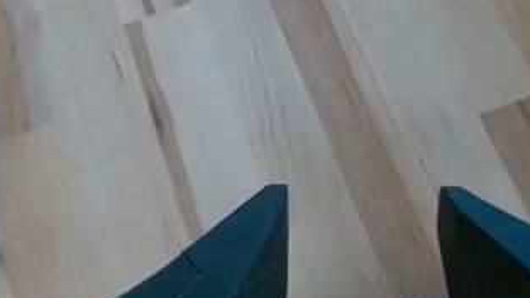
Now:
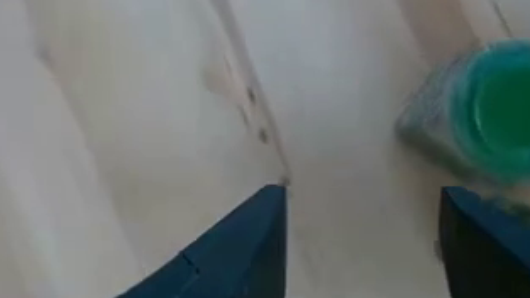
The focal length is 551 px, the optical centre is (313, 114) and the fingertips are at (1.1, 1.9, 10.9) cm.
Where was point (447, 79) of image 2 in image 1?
out of view
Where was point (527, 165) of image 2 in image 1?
out of view
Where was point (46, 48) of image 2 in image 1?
[4, 250]
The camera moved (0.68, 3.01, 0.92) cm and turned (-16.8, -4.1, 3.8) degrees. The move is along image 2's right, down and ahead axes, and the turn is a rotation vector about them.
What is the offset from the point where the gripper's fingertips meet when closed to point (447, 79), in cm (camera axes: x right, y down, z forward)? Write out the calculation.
Same point in image 1: out of view, so can't triangulate
Estimated depth ≈ 21.1 cm
Right of the camera = (x - centre x) * depth / focal length = (447 - 313) * 21.1 / 551 = 5.1 cm
Down from the camera = (y - centre y) * depth / focal length = (79 - 114) * 21.1 / 551 = -1.3 cm
From the fingertips = (right, down, depth) - fingertips = (5.1, -1.3, 21.1) - (1.1, 1.9, 10.9) = (4.0, -3.2, 10.2) cm
If I closed now, would that point be between the fingertips? no
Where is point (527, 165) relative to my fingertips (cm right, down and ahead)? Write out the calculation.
Same point in image 1: out of view, so can't triangulate
Estimated depth ≈ 17.0 cm
Right of the camera = (x - centre x) * depth / focal length = (527 - 313) * 17.0 / 551 = 6.6 cm
Down from the camera = (y - centre y) * depth / focal length = (165 - 114) * 17.0 / 551 = 1.6 cm
From the fingertips = (right, down, depth) - fingertips = (6.6, 1.6, 17.0) - (1.1, 1.9, 10.9) = (5.5, -0.3, 6.1) cm
If I closed now, would that point be between the fingertips? no
